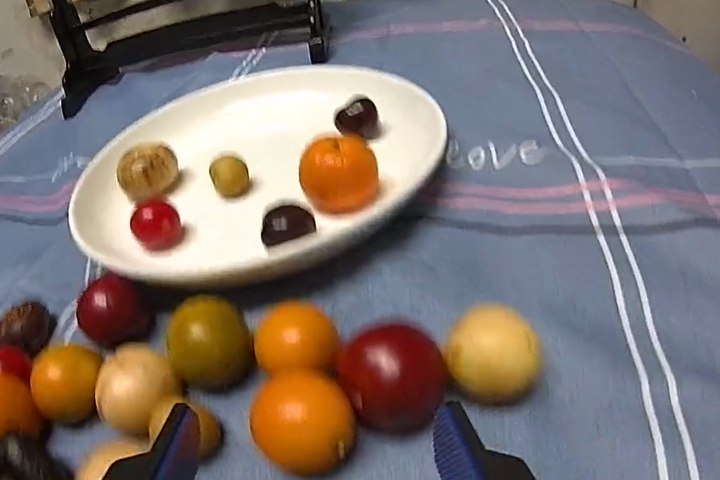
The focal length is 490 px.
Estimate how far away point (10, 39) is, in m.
1.25
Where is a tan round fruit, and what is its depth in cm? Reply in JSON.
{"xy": [492, 345], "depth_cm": 17.1}
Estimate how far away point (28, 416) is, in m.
0.20
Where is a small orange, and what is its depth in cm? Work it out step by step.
Location: (301, 414)
Edges: (249, 422), (354, 422)
Size in the image = 354 − 249 = 105 px
Real size ≈ 3.9 cm
Depth = focal length × real size / size in the image = 490 × 3.9 / 105 = 18.2 cm
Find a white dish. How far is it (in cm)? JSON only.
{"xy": [261, 118], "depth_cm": 38.9}
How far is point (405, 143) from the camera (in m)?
0.32
